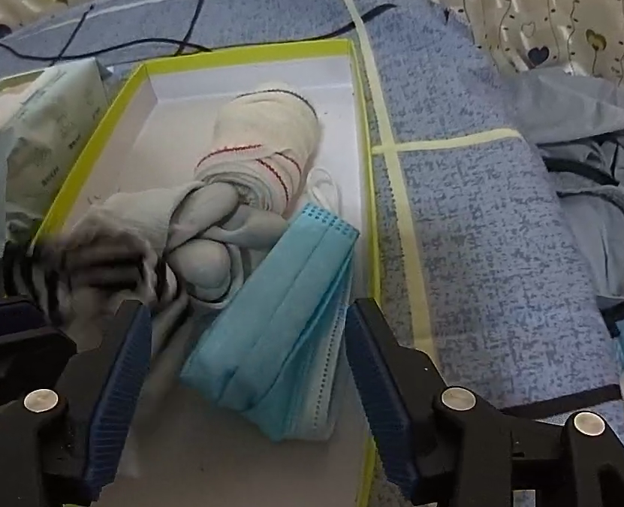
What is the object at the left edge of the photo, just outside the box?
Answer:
It is a soft-looking package with a pale green printed wrapper.
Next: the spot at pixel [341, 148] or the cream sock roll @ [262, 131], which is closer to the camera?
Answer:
cream sock roll @ [262, 131]
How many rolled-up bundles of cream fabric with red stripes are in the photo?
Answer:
One bundle.
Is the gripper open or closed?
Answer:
The gripper is open.
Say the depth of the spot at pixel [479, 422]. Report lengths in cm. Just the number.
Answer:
7.6
